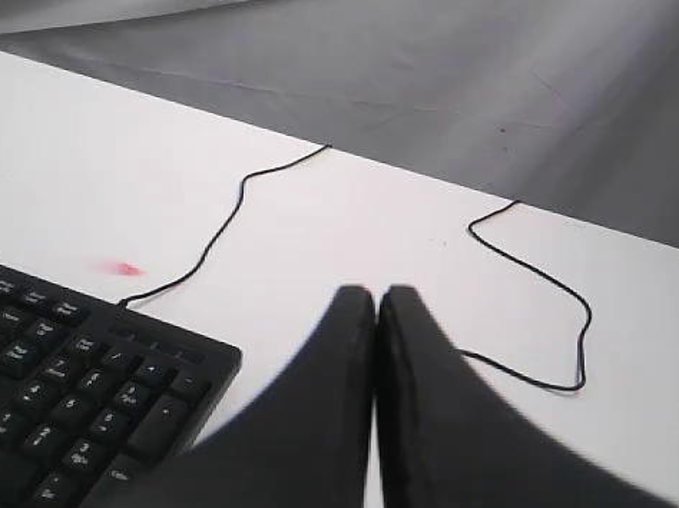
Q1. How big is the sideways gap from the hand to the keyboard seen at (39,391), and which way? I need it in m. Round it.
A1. My estimate is 0.15 meters left.

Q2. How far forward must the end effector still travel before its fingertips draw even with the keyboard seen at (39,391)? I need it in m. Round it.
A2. The keyboard seen at (39,391): 0.18 meters.

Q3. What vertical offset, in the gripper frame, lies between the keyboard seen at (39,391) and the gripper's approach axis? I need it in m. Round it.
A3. Jog 0.14 meters down.

